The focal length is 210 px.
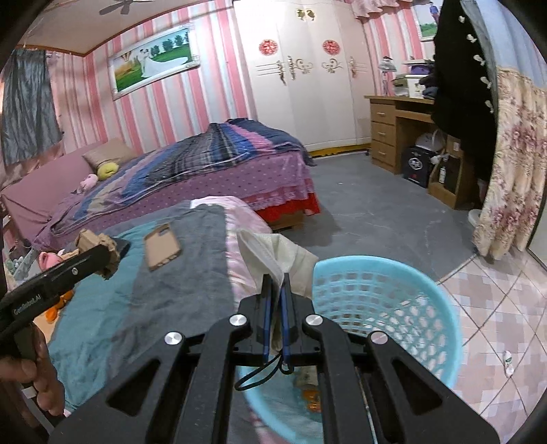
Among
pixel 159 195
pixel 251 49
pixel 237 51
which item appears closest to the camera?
pixel 159 195

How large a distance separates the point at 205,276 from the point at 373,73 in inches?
114.95

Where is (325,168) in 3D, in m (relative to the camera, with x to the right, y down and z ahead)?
(0.515, -0.568, 2.034)

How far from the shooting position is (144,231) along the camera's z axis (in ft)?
1.476

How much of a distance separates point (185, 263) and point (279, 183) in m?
0.736

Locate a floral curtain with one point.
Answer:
(513, 164)

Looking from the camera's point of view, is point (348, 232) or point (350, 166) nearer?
point (348, 232)

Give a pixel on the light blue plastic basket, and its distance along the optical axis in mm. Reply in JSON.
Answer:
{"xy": [427, 301], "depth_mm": 203}

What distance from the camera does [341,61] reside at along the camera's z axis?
1.829 m

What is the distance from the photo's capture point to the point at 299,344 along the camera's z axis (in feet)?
0.227

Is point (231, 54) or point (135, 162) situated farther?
point (231, 54)

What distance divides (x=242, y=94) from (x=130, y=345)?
9.477ft

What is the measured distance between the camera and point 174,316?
0.784ft

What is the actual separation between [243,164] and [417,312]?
875 mm

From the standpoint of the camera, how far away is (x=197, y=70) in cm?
206.1

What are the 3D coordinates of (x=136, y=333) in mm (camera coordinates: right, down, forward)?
(-190, 150, 215)

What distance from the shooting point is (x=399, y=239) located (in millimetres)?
976

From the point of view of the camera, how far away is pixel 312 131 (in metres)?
2.232

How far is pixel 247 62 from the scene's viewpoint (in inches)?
67.47

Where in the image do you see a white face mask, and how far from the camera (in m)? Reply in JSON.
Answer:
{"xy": [274, 254], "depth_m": 0.136}
